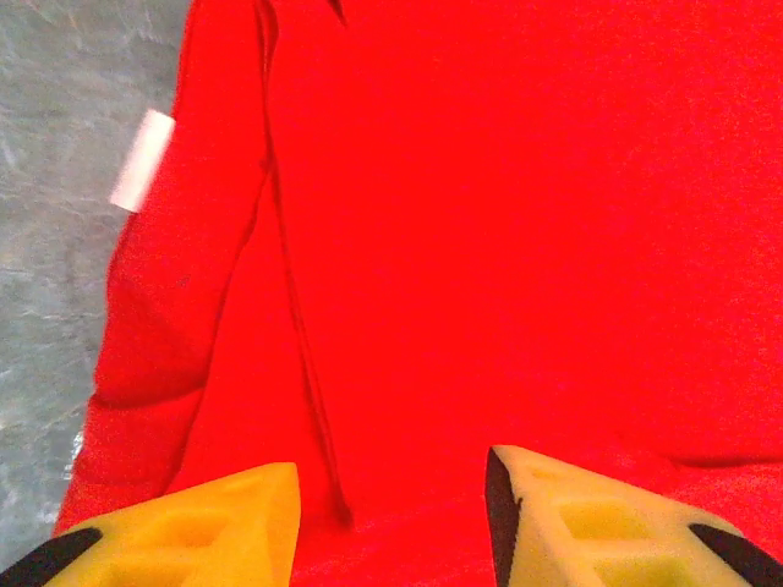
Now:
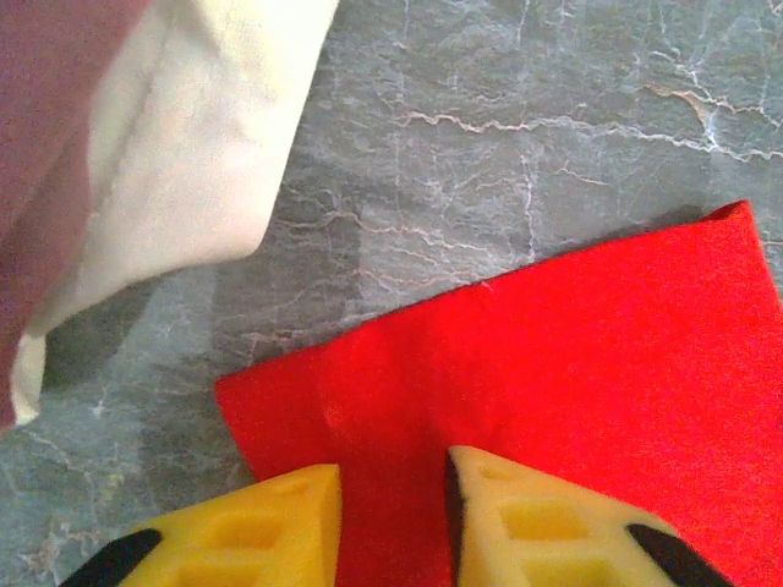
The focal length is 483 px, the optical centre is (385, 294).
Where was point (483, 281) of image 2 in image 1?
out of view
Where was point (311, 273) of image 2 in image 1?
out of view
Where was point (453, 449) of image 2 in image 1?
on the gripper
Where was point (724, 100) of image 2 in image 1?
out of view
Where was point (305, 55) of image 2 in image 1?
out of view
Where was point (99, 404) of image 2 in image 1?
out of view
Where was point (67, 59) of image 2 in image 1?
out of view
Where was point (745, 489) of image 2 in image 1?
out of view
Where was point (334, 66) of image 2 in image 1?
out of view
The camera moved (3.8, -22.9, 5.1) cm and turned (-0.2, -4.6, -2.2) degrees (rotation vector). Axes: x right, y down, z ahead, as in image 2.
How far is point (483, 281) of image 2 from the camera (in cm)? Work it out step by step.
Same point in image 1: out of view, so can't triangulate
Estimated depth: about 9.8 cm
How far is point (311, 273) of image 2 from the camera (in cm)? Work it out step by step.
Same point in image 1: out of view, so can't triangulate
Estimated depth: about 9.1 cm
